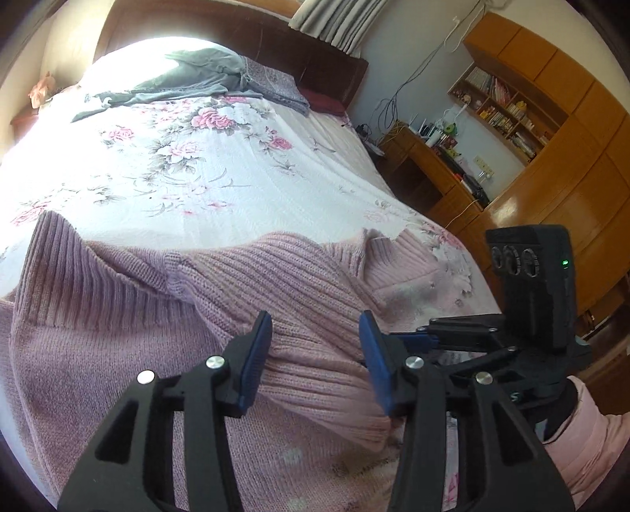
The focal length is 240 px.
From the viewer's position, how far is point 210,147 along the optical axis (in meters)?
0.560

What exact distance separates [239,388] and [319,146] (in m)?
0.961

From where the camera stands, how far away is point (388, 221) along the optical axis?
55.2 centimetres

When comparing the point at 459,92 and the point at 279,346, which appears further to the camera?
the point at 459,92

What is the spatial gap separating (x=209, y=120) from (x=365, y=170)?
2.344ft

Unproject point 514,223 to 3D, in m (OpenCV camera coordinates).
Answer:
(1.450, -0.257, 1.321)

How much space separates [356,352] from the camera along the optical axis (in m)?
0.144

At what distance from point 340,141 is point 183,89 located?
0.785 metres

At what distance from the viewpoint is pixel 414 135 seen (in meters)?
1.937

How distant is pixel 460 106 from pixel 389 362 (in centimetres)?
292.0

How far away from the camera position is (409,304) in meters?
0.235

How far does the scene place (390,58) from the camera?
4.562 feet

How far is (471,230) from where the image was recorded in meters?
1.617

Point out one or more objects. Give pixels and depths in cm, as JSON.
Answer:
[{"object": "purple pillow", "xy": [272, 83], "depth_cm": 103.4}, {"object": "floral bed sheet", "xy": [197, 169], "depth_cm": 48.1}, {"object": "pink knit sweater", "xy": [118, 335], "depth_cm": 10.2}, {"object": "grey garment", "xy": [189, 75], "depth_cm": 65.3}, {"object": "ribbed sleeve", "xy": [315, 378], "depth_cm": 12.1}]

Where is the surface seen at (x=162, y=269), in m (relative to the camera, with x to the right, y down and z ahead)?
(-0.094, 0.007, 0.126)

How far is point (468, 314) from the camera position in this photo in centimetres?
40.5

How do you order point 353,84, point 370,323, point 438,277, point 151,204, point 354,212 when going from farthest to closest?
point 353,84 → point 354,212 → point 151,204 → point 438,277 → point 370,323

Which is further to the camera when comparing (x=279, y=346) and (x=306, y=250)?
(x=306, y=250)
